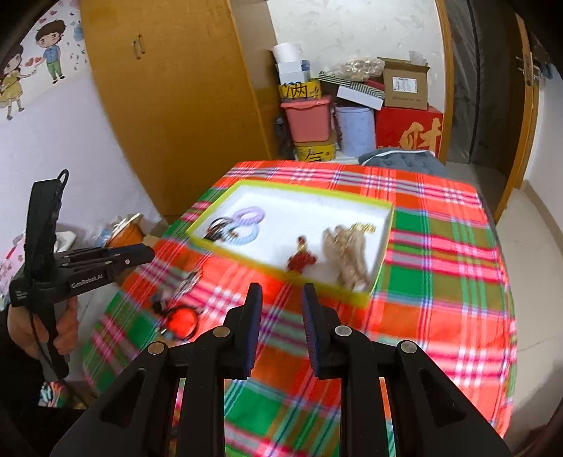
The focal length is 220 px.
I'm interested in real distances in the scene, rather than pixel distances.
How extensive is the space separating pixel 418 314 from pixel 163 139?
41.71 inches

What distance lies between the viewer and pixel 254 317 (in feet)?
0.303

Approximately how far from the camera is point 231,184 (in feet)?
1.518

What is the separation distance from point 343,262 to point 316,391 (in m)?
0.134

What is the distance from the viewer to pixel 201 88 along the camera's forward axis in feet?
2.021

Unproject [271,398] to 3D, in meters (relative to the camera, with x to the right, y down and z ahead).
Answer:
(-0.009, 0.156, 0.165)

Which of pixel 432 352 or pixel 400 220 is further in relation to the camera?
pixel 400 220

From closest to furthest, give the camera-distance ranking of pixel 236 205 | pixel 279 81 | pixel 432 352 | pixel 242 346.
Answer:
1. pixel 242 346
2. pixel 432 352
3. pixel 236 205
4. pixel 279 81

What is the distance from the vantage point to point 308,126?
0.894m

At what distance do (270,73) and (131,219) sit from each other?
3.005 ft

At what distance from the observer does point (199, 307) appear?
25.6 centimetres

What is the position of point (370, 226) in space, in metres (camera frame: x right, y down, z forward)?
(0.130, -0.014, 0.293)

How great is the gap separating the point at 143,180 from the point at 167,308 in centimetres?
107.4

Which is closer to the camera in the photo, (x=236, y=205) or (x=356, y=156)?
(x=236, y=205)

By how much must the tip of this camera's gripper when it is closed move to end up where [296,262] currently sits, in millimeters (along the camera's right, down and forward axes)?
(18, -5, 130)

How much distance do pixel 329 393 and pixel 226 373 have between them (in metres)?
0.150

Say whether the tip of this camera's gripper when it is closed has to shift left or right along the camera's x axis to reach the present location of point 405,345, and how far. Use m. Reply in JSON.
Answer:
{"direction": "right", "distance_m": 0.047}

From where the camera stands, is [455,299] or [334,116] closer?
[455,299]

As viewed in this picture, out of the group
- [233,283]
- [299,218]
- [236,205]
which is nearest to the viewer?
[233,283]

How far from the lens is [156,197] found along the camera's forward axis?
112.0cm

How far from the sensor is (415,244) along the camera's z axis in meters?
0.255

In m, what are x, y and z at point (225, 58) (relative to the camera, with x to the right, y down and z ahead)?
(-0.185, -0.599, 0.527)

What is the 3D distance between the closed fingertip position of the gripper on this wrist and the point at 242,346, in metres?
0.058

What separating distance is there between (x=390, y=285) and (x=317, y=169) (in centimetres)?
28.8

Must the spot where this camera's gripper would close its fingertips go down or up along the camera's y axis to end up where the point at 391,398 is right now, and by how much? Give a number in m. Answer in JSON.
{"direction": "down", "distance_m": 0.024}

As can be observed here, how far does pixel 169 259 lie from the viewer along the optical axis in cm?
33.1

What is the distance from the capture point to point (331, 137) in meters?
0.964
